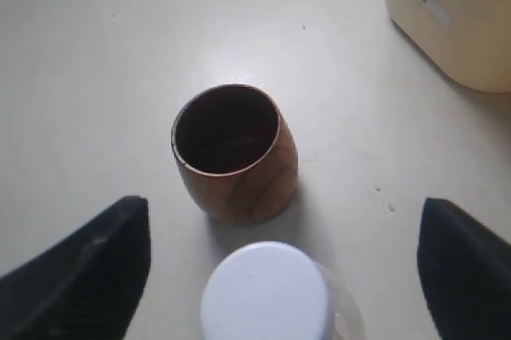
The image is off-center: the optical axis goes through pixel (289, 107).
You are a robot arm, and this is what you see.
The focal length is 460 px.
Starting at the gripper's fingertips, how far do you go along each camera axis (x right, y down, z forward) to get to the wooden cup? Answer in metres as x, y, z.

(-0.039, -0.010, 0.192)

